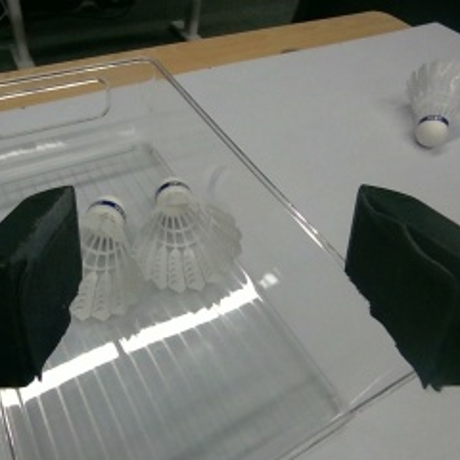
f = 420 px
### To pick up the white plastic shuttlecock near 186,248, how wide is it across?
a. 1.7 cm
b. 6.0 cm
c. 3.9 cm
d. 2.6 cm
b

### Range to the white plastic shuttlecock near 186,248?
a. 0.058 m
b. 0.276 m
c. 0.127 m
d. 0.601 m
b

